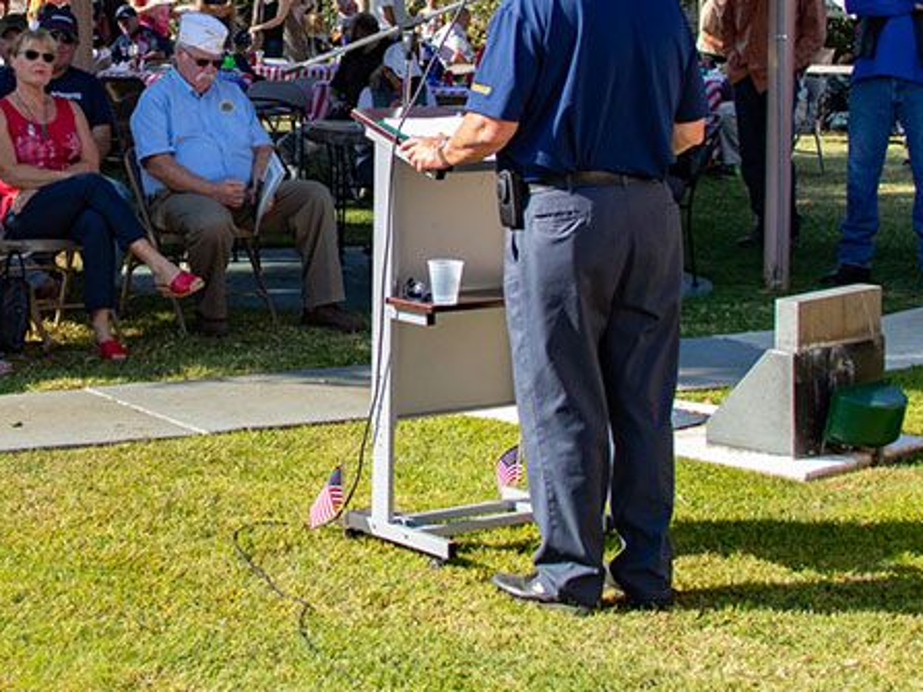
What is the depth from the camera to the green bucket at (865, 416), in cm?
646.5
